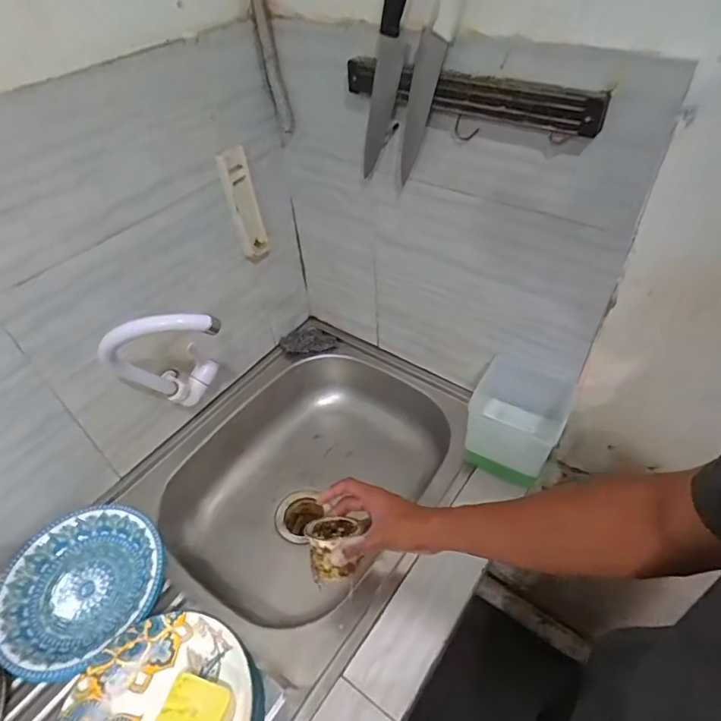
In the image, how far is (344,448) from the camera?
102.9cm

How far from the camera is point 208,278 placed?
81.2cm

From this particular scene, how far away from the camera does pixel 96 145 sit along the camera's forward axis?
1.969 ft

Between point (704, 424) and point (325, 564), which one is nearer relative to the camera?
point (325, 564)

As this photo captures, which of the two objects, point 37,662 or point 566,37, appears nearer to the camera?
point 566,37

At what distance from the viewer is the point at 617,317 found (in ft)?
2.24

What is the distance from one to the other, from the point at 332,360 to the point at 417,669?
1.968ft

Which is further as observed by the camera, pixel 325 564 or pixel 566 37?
pixel 325 564

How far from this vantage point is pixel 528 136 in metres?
0.57

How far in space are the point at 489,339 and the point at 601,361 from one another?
6.95 inches

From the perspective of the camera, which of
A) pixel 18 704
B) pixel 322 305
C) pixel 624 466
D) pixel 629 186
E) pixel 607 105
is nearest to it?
pixel 607 105

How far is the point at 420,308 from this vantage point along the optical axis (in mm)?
883

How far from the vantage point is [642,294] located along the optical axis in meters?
0.64

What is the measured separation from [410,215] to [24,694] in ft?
2.81

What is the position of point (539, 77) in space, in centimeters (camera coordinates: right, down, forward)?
(19.1, -30.2, 52.0)

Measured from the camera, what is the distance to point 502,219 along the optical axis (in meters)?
0.67

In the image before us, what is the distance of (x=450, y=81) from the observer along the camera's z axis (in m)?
0.58

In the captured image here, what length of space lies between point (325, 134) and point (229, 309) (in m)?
0.34

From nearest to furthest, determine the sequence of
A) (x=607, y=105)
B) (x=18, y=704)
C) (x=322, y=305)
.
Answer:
(x=607, y=105), (x=18, y=704), (x=322, y=305)

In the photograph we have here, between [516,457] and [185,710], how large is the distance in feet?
1.75

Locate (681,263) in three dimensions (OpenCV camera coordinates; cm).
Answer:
(39.1, -11.8, 59.4)

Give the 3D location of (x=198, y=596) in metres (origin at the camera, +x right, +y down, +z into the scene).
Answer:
(-0.239, 0.348, 0.720)

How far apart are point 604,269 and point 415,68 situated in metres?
0.35
